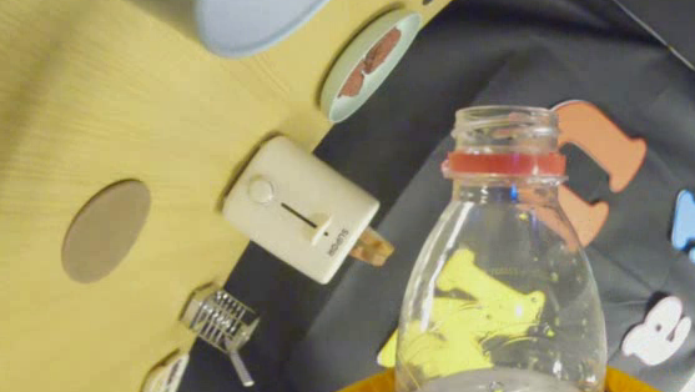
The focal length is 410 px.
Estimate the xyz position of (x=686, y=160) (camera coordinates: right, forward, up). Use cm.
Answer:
(86.3, 78.9, 11.9)

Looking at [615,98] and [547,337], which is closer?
[547,337]

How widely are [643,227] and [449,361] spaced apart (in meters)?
1.002

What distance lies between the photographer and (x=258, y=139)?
444 mm

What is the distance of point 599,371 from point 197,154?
339mm

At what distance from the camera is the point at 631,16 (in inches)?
28.47

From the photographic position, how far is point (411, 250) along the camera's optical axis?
79.2cm

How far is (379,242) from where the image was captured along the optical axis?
0.518 metres

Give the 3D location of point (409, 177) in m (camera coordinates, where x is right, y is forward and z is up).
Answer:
(0.119, 0.779, 0.040)

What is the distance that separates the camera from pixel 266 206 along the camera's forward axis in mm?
431

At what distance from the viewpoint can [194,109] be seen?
288 millimetres

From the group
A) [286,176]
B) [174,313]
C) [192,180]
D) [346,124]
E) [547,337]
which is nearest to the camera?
[547,337]

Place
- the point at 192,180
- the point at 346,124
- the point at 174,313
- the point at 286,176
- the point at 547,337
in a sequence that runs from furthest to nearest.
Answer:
the point at 346,124, the point at 174,313, the point at 286,176, the point at 192,180, the point at 547,337

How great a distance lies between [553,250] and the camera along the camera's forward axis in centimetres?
8.7

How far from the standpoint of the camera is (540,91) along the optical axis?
2.539 ft

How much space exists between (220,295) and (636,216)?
92.5 cm

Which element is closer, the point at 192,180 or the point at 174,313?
the point at 192,180

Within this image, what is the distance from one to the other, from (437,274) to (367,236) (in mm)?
423

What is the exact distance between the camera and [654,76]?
75.4 centimetres

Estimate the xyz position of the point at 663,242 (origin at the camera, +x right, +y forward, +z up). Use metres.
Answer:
(0.799, 0.817, -0.142)

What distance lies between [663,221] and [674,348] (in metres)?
0.496

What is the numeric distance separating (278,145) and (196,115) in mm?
152

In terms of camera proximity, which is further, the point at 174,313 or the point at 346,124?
the point at 346,124
